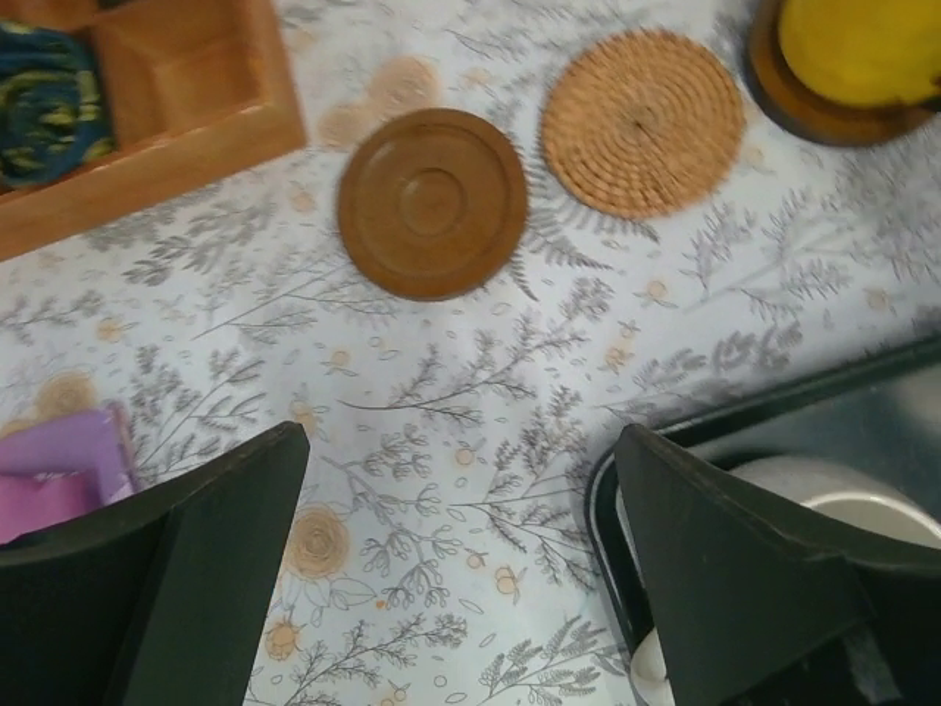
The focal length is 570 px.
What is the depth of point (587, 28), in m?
0.324
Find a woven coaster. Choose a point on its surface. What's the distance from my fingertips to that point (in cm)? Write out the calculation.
Where the fingertips would meet: pixel (459, 432), depth ≈ 14.9 cm
Woven coaster: pixel (641, 116), depth ≈ 30.7 cm
Forward = object depth − fingertip depth = 30.7 − 14.9 = 15.8 cm
Right of the fingertips ≈ 9.4 cm
Down from the fingertips ≈ -15.0 cm
Distance = √(forward² + right² + down²) = √(15.8² + 9.4² + (-15.0)²) = 23.7 cm
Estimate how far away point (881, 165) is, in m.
0.291
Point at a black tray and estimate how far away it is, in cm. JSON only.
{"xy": [868, 415], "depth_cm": 27.7}
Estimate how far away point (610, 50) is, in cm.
31.4
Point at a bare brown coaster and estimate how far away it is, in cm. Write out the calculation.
Pixel: (433, 190)
Opposite edges: (433, 109), (433, 299)
Apparent size = 299 − 109 = 190 px
Real size ≈ 10.8 cm
Depth = focal length × real size ÷ apparent size = 570 × 10.8 ÷ 190 = 32.4 cm
